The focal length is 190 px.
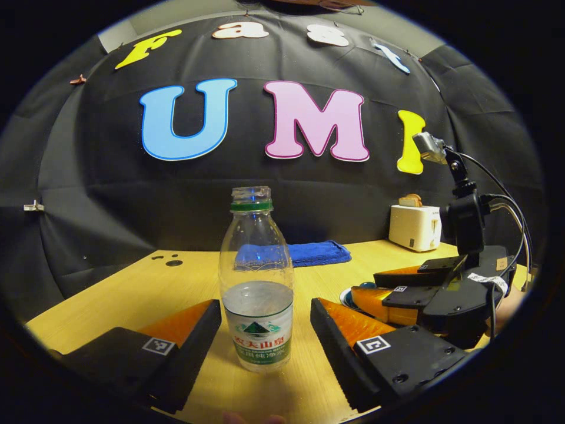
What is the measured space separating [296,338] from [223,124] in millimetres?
568

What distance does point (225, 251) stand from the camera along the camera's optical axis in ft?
0.428

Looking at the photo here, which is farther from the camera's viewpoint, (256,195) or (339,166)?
(339,166)

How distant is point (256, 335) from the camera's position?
117 millimetres

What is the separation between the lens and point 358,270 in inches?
17.43

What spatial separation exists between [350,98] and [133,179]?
77.5cm

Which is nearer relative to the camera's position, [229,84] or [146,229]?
[229,84]

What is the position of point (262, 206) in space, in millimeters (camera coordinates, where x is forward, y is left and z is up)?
(133, 14, 4)

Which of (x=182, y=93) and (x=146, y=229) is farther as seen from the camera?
(x=146, y=229)

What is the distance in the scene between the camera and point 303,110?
0.488 meters

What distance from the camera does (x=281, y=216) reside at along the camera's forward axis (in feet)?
1.853

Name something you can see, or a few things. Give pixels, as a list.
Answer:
- water bottle [256,288]

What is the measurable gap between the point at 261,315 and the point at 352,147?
1.900 feet

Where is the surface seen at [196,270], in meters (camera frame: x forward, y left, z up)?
(0.445, 0.226, -0.178)

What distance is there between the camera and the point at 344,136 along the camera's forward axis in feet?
1.730

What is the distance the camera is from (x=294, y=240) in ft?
1.978

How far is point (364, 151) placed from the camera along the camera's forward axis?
55.1 centimetres

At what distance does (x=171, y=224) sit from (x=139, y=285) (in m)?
0.254
